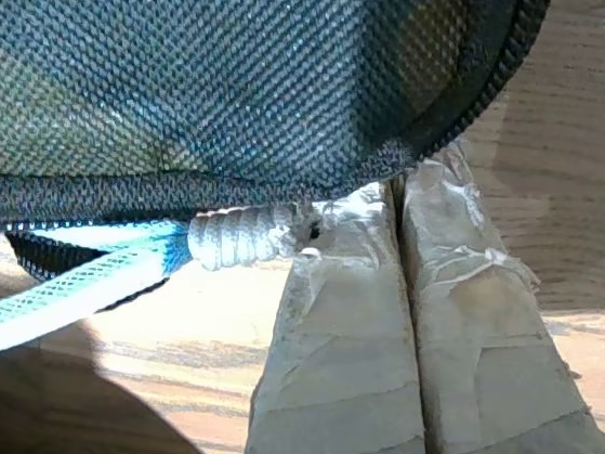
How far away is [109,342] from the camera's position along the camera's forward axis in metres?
0.334

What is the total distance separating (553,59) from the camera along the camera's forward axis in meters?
0.251

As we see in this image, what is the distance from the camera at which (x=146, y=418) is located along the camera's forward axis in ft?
1.175

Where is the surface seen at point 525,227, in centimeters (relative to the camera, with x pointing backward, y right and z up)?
(-28.5, 9.2, 0.0)

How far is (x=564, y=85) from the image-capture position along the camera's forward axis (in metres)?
0.255

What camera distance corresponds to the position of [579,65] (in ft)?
0.825

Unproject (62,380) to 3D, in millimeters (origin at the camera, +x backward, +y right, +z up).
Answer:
(-350, -116, -74)

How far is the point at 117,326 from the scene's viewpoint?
329mm

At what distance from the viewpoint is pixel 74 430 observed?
366mm

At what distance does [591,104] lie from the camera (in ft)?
0.848

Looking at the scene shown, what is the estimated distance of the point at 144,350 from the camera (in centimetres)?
33.5
